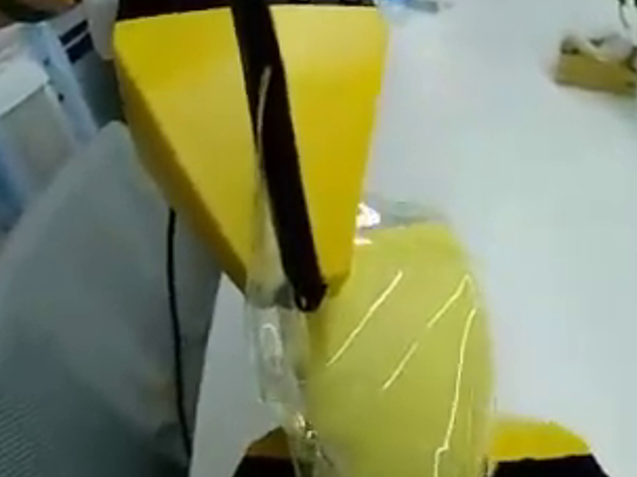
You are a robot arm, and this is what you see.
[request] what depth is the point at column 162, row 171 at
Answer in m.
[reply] 0.063
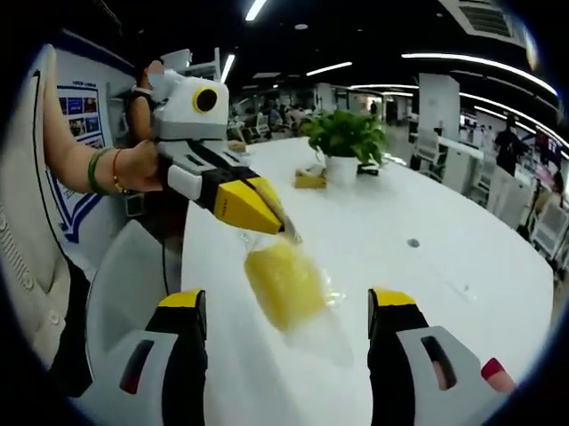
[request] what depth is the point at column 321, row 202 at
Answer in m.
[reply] 0.664
